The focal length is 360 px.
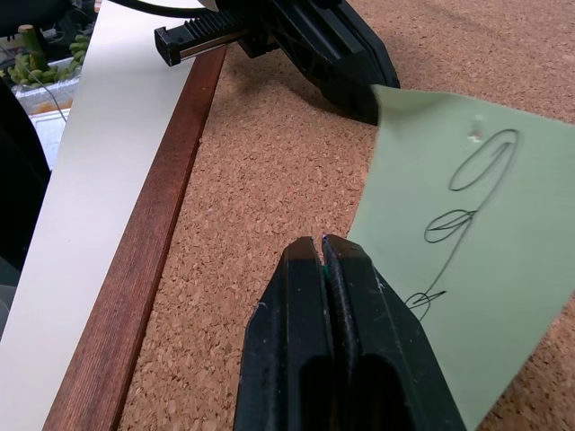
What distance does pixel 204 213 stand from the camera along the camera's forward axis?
0.131m

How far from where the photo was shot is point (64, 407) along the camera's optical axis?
90 mm

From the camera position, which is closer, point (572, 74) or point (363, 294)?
point (363, 294)

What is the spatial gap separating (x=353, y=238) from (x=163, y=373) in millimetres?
69

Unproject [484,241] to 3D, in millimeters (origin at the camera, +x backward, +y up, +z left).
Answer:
(-97, -7, -56)

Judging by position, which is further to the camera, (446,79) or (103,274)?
(446,79)

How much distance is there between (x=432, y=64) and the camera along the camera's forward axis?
0.591ft

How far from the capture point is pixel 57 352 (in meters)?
0.110

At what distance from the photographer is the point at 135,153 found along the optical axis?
0.176m

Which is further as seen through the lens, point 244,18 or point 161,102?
point 161,102

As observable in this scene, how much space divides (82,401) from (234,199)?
7.7 centimetres

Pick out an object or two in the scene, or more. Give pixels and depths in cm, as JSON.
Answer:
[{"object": "green note", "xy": [468, 233], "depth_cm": 10.1}]

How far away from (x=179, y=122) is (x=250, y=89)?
0.042m

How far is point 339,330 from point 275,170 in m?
0.087

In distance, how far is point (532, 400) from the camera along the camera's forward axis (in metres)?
0.079

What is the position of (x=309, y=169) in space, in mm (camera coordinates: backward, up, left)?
(-139, 18, -10)

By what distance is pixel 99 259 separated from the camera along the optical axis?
0.133 m

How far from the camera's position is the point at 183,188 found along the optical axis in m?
0.141
